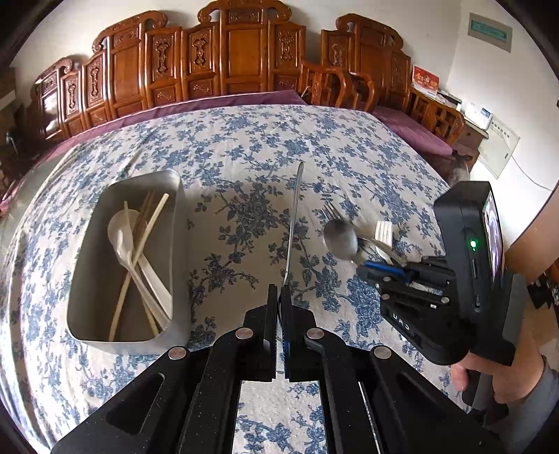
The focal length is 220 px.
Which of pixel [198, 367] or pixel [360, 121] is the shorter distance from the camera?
Pixel [198, 367].
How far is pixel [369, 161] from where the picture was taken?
38.7cm.
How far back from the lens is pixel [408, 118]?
101.6cm.
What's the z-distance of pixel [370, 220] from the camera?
28.2cm.
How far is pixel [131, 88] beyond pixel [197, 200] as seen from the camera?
50.6cm.
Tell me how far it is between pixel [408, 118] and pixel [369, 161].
107.0cm.
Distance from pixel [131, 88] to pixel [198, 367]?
141.6cm.
